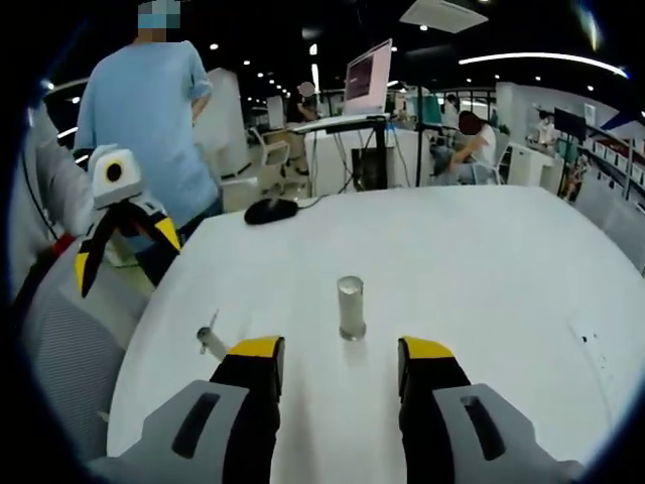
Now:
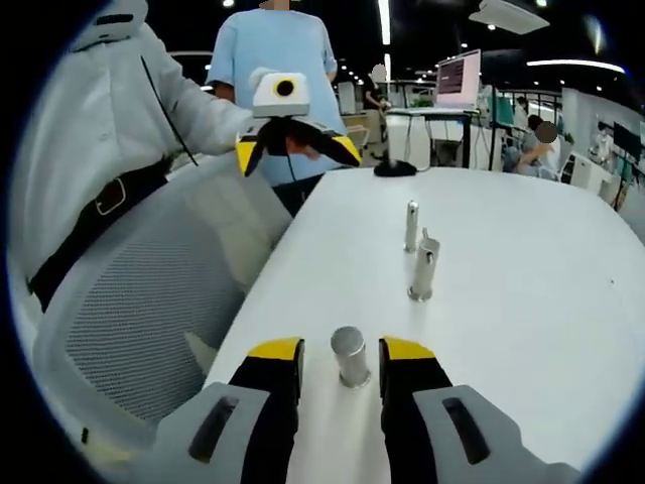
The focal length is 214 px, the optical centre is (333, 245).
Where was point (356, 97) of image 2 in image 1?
[284, 110]
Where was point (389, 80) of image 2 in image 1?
[317, 90]
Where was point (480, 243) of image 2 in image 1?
[351, 347]
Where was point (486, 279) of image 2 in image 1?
[342, 423]
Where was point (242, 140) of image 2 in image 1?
moved
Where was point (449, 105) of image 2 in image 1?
[356, 111]
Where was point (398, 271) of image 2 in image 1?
hidden
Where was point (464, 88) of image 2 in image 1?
[372, 89]
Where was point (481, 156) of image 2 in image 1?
[408, 160]
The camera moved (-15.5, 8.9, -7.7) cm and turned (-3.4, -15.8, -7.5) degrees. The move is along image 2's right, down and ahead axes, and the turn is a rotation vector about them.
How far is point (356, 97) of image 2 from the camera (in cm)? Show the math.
In image 1: (284, 110)
Lens distortion: too large to triangulate
Depth ~ 424.8 cm
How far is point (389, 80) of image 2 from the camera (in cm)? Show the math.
In image 1: (317, 90)
Lens distortion: too large to triangulate
Depth ~ 373.2 cm
